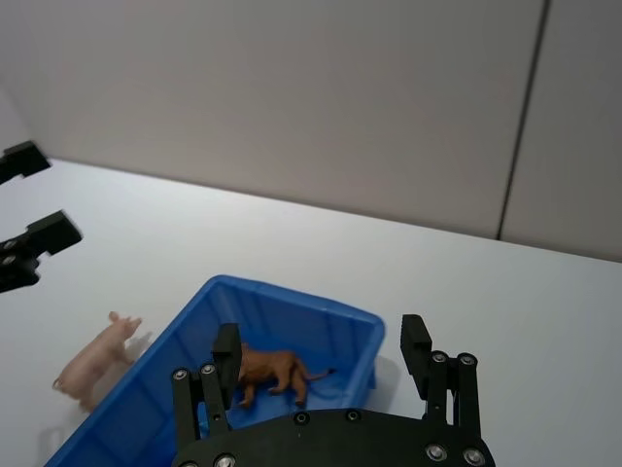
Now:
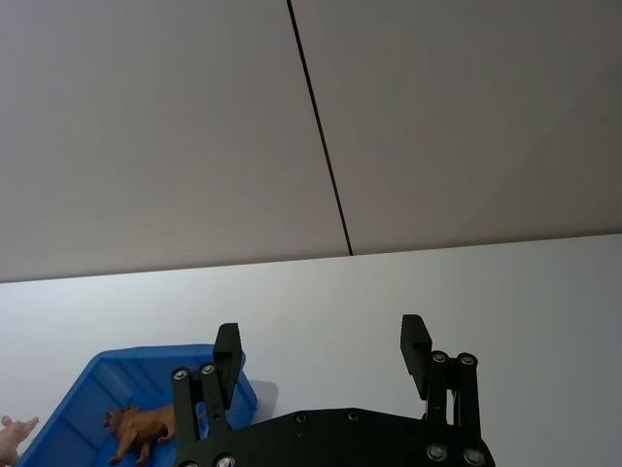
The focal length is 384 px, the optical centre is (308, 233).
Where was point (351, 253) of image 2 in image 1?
[498, 237]
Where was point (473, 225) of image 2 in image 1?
out of view
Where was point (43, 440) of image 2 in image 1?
[156, 351]
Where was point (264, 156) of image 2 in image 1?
[441, 99]
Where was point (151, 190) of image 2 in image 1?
[290, 109]
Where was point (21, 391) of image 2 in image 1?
[126, 284]
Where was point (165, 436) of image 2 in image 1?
[276, 387]
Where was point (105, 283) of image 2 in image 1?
[213, 197]
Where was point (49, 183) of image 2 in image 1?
[184, 78]
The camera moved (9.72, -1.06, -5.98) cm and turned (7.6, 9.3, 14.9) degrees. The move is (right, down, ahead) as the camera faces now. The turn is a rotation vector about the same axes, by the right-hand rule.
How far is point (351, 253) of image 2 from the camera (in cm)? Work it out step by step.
Match in image 1: (498, 237)
Lens distortion: small
Corrected for the turn = (498, 237) rotated by (-7.6, -9.3, -14.9) degrees = (428, 247)
Parallax in x = 428 - 351 = 77 px
Pixels from centre = 428 - 308 = 120 px
Depth = (focal length × move right - pixels from centre × move ahead) / parallax = (384 × 9.72 - 120 × (-5.98)) / 77 = (3732.48 - (-717.6)) / 77 = 4450.08 / 77 = 57.8 cm
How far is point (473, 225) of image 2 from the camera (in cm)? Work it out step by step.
Match in image 1: out of view, so can't triangulate
Estimated depth ≈ 50.3 cm
